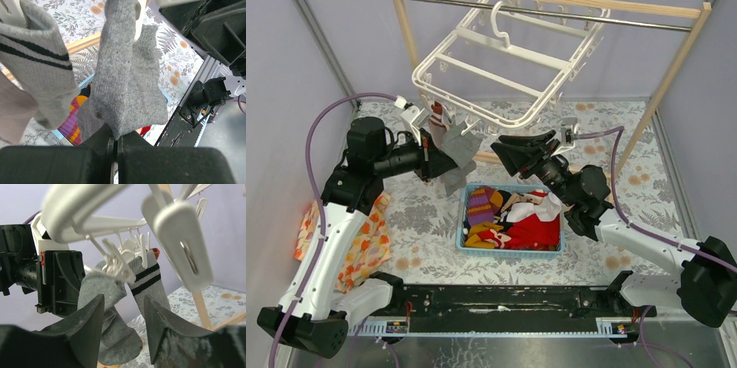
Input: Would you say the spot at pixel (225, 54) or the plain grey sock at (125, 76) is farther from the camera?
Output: spot at pixel (225, 54)
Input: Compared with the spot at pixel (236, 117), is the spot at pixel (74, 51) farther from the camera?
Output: no
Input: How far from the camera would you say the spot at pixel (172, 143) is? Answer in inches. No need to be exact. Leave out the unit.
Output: 21
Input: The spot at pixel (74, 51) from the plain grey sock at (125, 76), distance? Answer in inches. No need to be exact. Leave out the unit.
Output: 18
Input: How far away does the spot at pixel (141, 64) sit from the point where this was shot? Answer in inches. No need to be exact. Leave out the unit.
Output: 5
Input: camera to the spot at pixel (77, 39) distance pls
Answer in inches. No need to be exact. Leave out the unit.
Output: 21
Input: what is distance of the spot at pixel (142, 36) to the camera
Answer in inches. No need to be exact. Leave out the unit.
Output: 5
